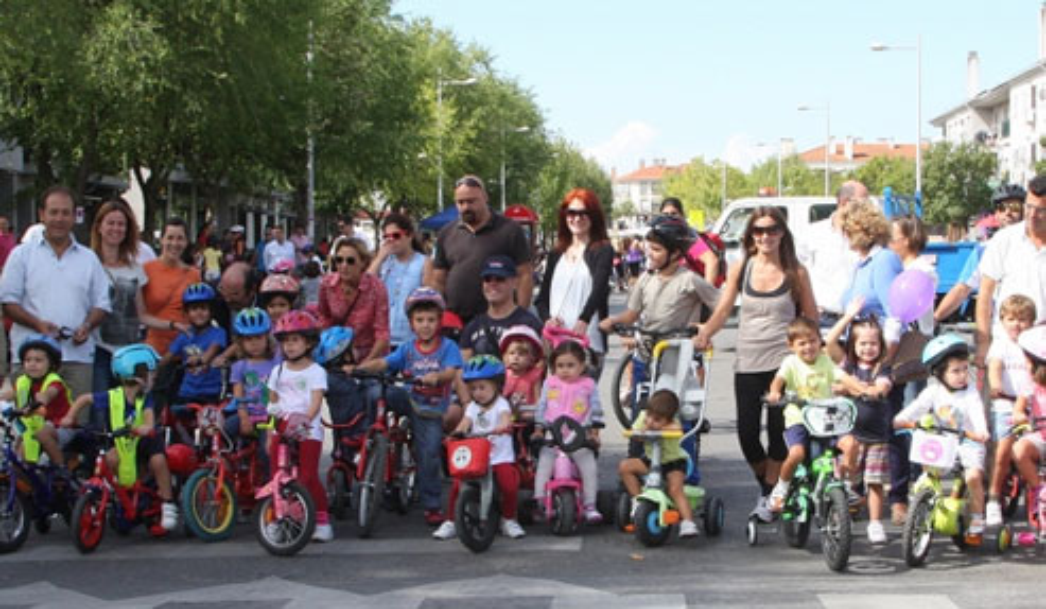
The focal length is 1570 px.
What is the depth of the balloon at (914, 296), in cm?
904.7
